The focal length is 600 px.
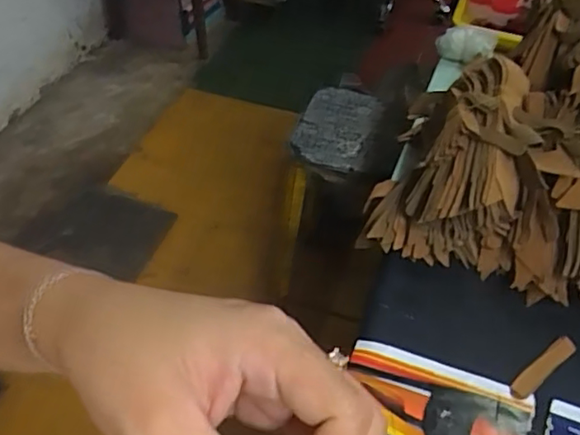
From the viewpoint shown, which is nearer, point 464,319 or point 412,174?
point 464,319

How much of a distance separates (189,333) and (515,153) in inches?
21.22

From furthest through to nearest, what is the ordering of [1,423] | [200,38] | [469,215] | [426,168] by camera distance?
[200,38] → [1,423] → [426,168] → [469,215]

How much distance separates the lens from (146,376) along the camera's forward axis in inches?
7.47

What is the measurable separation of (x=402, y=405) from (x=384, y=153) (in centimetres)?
63.1

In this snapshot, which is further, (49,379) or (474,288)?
(49,379)

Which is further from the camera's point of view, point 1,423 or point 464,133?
point 1,423

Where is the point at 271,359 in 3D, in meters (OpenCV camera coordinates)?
(-0.006, 0.045, 0.190)

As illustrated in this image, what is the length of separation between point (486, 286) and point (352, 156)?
0.511 metres

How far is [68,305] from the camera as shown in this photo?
222 millimetres

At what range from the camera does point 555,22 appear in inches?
29.41

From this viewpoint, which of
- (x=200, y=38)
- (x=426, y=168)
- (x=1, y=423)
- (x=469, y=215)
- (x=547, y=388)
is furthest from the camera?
(x=200, y=38)

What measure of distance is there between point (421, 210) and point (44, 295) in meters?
0.546

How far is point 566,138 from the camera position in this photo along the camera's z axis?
25.83 inches

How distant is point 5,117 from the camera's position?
2.068 meters

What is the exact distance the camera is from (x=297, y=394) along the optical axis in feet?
0.601

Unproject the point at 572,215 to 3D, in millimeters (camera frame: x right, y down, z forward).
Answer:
(300, -2, 625)

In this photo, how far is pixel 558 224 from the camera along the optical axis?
63.9 cm

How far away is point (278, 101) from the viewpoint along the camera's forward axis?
2.485 m

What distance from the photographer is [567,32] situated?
0.743 meters

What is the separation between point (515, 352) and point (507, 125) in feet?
0.824

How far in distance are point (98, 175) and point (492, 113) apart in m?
1.523

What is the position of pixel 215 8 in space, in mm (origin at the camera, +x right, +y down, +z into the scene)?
(-321, -903, 2563)
